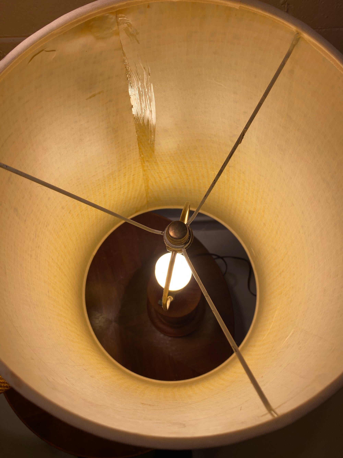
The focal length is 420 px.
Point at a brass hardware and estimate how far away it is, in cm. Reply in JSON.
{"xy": [175, 245], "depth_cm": 49.4}
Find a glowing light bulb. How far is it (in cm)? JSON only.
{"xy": [177, 271], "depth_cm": 64.6}
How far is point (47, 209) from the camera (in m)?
0.52
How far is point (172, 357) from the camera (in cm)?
70.3
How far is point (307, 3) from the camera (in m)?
0.71
